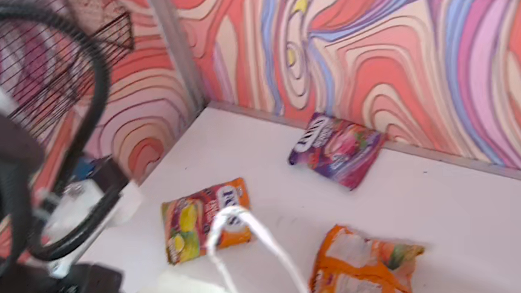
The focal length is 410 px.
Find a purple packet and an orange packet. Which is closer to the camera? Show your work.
Purple packet: at (339, 146), depth ≈ 73.0 cm
Orange packet: at (359, 285), depth ≈ 53.5 cm
Depths: 53.5 < 73.0
Answer: orange packet
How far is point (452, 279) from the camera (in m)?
0.559
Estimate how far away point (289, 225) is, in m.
0.678
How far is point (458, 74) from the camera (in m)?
0.630
